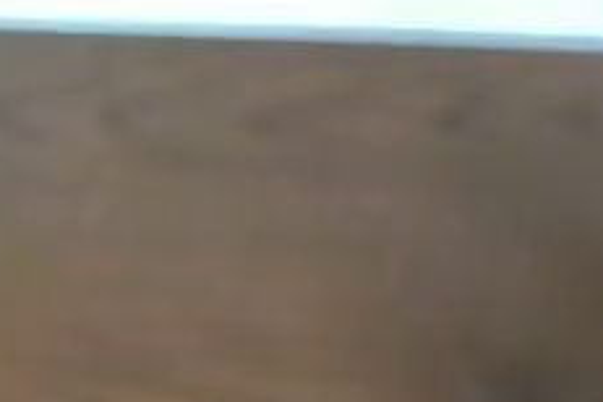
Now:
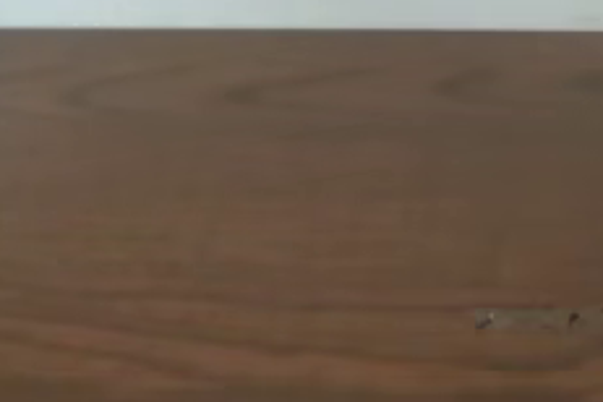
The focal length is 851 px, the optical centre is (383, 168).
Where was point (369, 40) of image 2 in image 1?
[375, 52]
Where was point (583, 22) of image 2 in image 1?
[573, 37]
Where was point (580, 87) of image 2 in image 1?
[564, 122]
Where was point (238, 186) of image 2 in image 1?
[264, 239]
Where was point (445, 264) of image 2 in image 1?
[436, 333]
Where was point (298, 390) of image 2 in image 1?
out of view
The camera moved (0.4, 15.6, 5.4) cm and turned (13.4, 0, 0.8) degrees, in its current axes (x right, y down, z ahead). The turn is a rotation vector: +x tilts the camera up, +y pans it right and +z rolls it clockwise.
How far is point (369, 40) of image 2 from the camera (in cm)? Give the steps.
In image 1: (375, 52)
Lens distortion: small
With the camera's turn undone = (375, 52) rotated by (-13.4, 0, -0.8) degrees = (375, 252)
Shift in y = 252 - 40 = 212 px
Pixels from centre = 252 - 168 = 84 px
Depth = (focal length · move down - pixels from centre · move ahead) / shift = (851 · 15.6 - 84 · 5.4) / 212 = (13275.6 - 453.6) / 212 = 12822 / 212 = 60.5 cm
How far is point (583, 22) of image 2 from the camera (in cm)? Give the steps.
In image 1: (573, 37)
Lens distortion: small
With the camera's turn undone = (573, 37) rotated by (-13.4, 0, -0.8) degrees = (571, 235)
Shift in y = 235 - 22 = 213 px
Pixels from centre = 235 - 168 = 67 px
Depth = (focal length · move down - pixels from centre · move ahead) / shift = (851 · 15.6 - 67 · 5.4) / 213 = (13275.6 - 361.8) / 213 = 12913.8 / 213 = 60.6 cm
